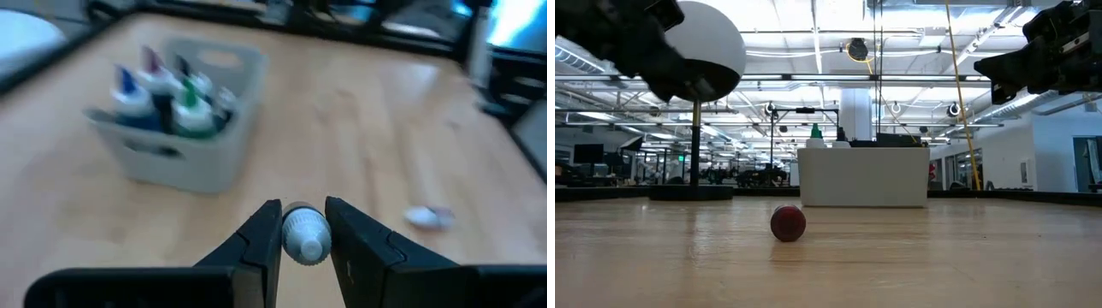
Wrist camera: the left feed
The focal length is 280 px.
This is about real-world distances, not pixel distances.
### Length of the straight line joining point 174,30 and point 121,134? Reply in plain English.
The estimated distance from point 121,134 to point 174,30 is 44.1 centimeters.

### Length of the straight line joining point 63,56 and the white-capped vial at 305,233? Reply in plain English.
The estimated distance from the white-capped vial at 305,233 to point 63,56 is 56.3 centimeters.

### Length of the straight line joining point 334,176 and point 344,123? Reply in plain English.
The estimated distance from point 344,123 to point 334,176 is 10.9 centimeters.

### Length of the straight line joining point 379,219 and point 415,126? Reply in plain English.
The estimated distance from point 415,126 to point 379,219 is 19.8 centimeters.

